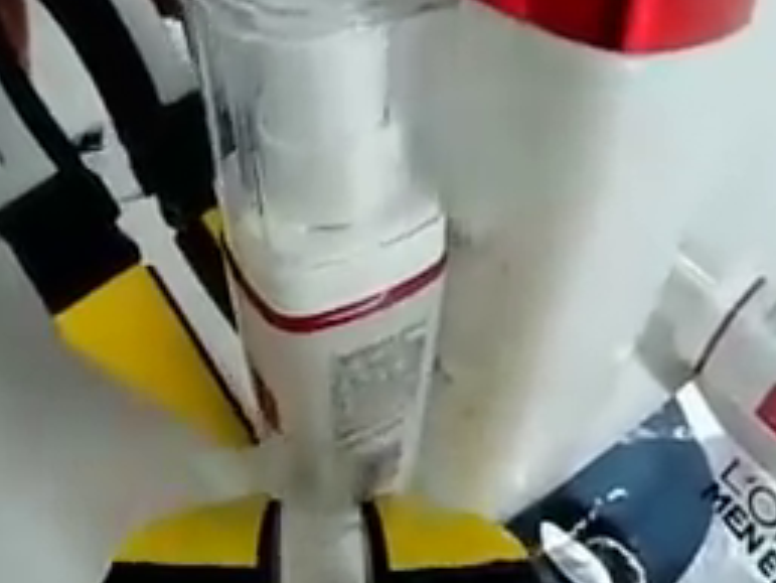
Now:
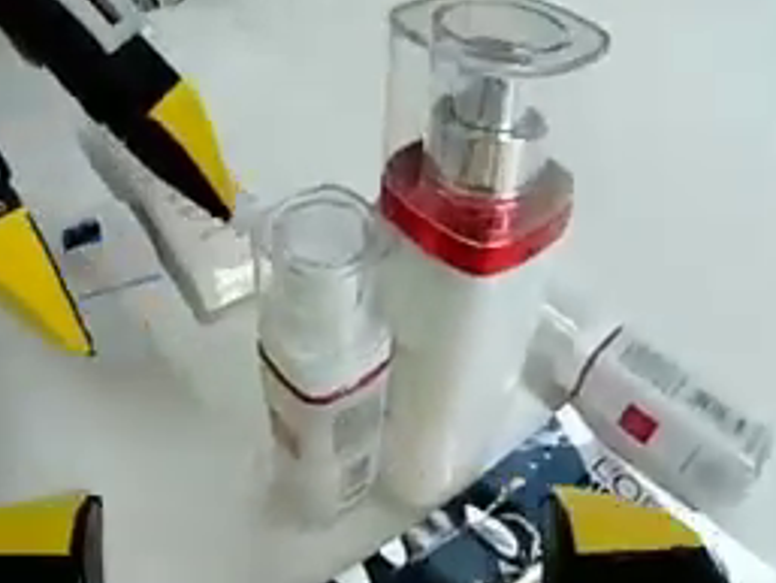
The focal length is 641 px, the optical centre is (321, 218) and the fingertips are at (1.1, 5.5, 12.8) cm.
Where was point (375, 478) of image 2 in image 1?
[409, 479]
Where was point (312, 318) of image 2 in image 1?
[299, 155]
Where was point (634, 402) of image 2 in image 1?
out of view
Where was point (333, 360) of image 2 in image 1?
[337, 242]
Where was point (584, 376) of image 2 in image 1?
[713, 345]
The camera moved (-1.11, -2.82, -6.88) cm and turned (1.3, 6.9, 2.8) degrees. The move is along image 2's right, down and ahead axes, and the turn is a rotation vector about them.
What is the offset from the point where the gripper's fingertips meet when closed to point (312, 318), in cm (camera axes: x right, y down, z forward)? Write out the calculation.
Same point in image 1: (299, 155)
Lens distortion: small
Corrected for the turn = (299, 155) rotated by (-1.3, -6.9, -2.8) degrees = (218, 172)
Shift in y = 172 - 318 = -146 px
Pixels from centre = 172 - 218 = -46 px
Depth = (focal length × move down - pixels from centre × move ahead) / shift = (641 × (-2.82) - (-46) × (-6.88)) / (-146) = (-1807.62 - 316.48) / (-146) = -2124.1 / (-146) = 14.5 cm
Right of the camera = (x - centre x) × depth / focal length = (312 - 321) × 14.5 / 641 = -0.2 cm
Down from the camera = (y - centre y) × depth / focal length = (318 - 218) × 14.5 / 641 = 2.3 cm
From the fingertips = (right, down, depth) - fingertips = (-0.2, 2.3, 14.5) - (1.1, 5.5, 12.8) = (-1.3, -3.2, 1.7) cm
If I closed now, would that point be between the fingertips? no
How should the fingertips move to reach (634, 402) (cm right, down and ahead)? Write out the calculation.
Same point in image 1: out of view, so can't triangulate
Estimated depth ≈ 21.1 cm
Right of the camera ≈ 11.6 cm
Down from the camera ≈ 6.8 cm
From the fingertips = (right, down, depth) - fingertips = (11.6, 6.8, 21.1) - (1.1, 5.5, 12.8) = (10.5, 1.3, 8.3) cm
If I closed now, would that point be between the fingertips? no
